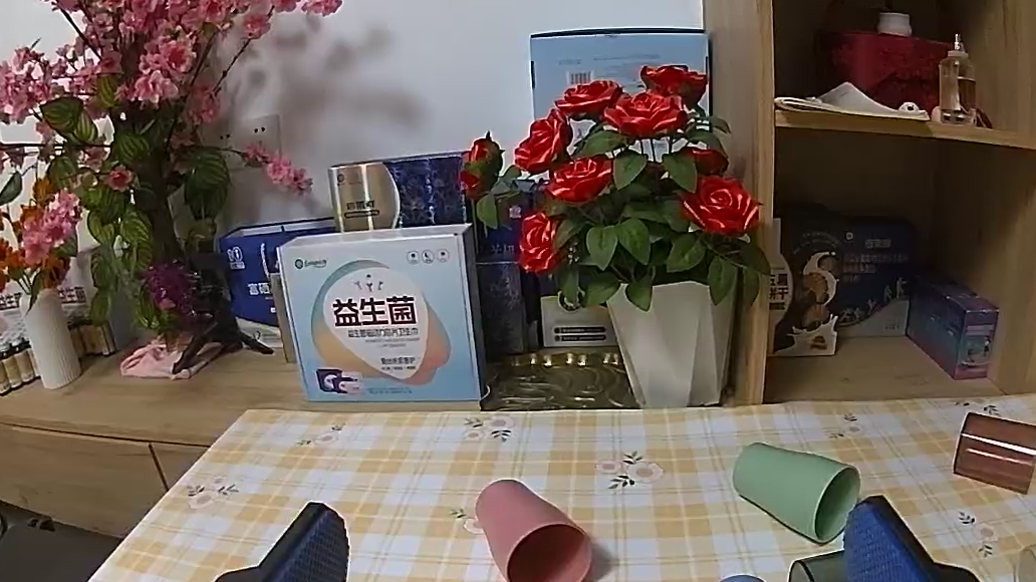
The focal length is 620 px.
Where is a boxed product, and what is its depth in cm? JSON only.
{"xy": [381, 309], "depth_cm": 80.0}
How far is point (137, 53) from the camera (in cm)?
72.9
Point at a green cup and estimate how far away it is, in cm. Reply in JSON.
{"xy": [805, 491], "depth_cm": 48.4}
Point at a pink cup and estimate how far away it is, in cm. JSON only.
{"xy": [543, 554], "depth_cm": 47.9}
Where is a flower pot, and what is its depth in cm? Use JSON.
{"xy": [677, 345], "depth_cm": 73.1}
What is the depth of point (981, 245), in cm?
83.2
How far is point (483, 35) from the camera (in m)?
0.942
